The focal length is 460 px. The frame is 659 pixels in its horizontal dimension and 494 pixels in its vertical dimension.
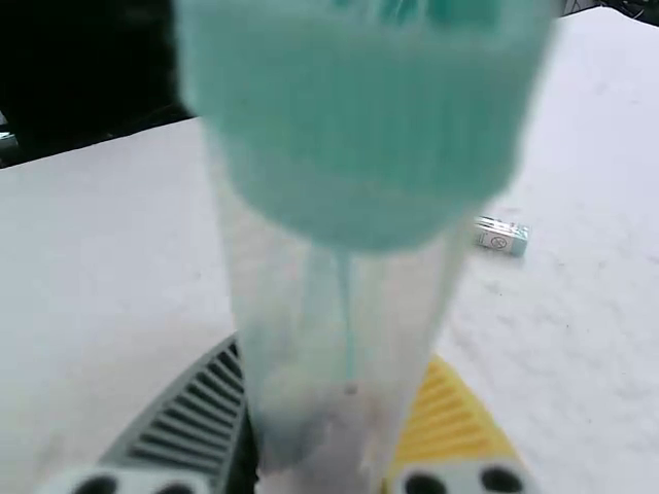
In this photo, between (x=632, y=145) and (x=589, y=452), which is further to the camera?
(x=632, y=145)

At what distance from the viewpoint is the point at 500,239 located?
30.7 cm

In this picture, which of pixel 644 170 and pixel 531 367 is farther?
pixel 644 170

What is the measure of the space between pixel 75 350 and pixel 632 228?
0.365 metres

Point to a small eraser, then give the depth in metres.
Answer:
[501,235], 0.306 metres

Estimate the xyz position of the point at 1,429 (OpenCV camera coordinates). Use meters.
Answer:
(-0.175, 0.099, 0.248)

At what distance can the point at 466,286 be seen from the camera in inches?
11.23

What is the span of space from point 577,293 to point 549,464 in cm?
10.9

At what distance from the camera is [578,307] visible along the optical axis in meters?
0.270

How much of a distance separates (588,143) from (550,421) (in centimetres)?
26.4

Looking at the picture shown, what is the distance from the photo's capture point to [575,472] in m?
0.203

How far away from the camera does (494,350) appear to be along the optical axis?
255mm

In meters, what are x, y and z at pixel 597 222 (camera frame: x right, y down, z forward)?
(0.184, -0.015, 0.319)

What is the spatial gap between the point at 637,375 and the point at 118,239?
1.123ft

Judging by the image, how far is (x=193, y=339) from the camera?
0.919 feet

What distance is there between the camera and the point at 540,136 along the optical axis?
0.408 metres

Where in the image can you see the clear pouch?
(360, 124)

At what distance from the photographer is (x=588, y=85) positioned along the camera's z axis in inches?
18.39
